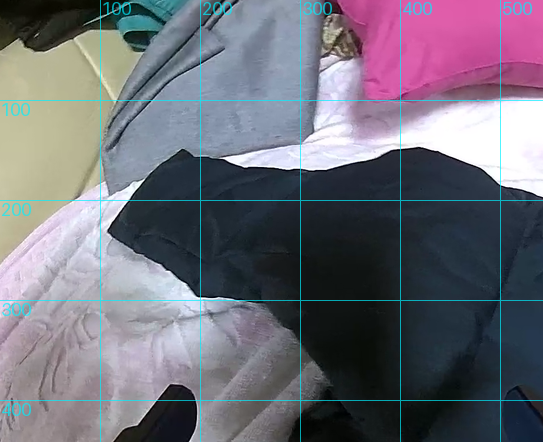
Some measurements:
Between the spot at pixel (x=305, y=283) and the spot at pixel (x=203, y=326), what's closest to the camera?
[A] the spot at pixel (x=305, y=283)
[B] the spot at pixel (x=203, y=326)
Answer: A
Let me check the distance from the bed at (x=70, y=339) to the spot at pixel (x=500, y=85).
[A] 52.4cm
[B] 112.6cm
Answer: A
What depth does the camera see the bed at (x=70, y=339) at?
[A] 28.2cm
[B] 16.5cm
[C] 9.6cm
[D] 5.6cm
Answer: A
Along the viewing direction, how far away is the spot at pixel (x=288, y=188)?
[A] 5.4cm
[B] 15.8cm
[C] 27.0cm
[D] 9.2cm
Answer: C
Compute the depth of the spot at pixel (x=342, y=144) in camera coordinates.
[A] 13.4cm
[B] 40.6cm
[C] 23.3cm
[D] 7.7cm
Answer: B
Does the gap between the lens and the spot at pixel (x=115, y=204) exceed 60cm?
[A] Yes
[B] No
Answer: B
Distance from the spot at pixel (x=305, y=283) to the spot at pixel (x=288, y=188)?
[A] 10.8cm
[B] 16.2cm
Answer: A
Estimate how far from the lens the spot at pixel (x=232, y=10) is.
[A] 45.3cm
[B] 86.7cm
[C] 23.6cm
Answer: A
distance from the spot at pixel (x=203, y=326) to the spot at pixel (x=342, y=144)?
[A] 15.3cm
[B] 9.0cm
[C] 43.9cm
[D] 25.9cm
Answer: D
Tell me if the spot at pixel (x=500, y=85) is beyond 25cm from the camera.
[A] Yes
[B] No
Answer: A
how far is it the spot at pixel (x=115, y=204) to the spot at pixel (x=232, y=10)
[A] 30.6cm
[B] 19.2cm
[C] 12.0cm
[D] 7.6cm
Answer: A
